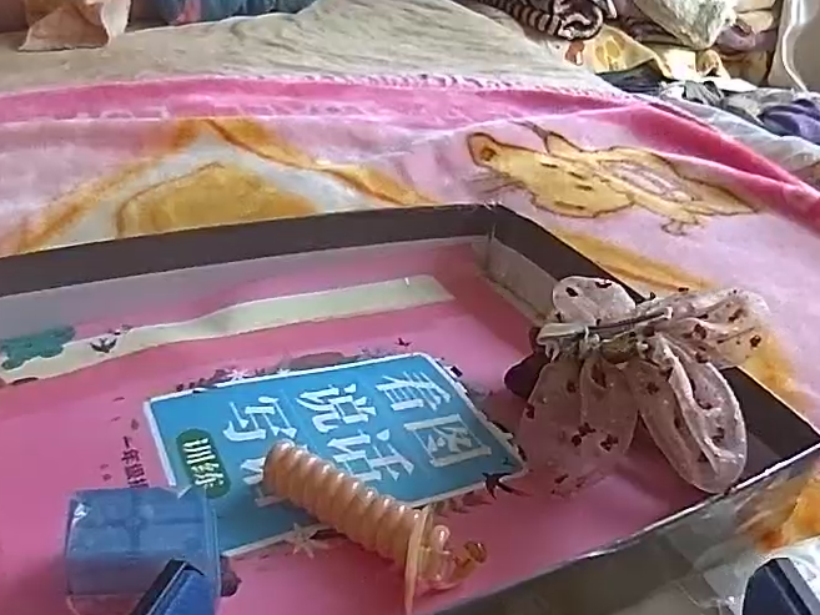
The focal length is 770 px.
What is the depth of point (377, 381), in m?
0.308
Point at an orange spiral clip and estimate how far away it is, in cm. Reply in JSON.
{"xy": [348, 510], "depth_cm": 22.8}
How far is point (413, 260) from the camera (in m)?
0.394
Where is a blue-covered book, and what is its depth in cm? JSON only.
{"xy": [348, 429], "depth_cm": 27.9}
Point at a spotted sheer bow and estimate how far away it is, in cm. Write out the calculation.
Location: (635, 378)
Edge pixels: (534, 380), (737, 400)
Size in the image = √((737 - 534)² + (400 - 380)²) = 204 px
Physical size ≈ 7.0 cm
Depth = focal length × physical size / size in the image = 770 × 7.0 / 204 = 26.4 cm
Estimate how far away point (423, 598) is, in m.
0.220
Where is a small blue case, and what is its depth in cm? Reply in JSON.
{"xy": [132, 547], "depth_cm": 18.7}
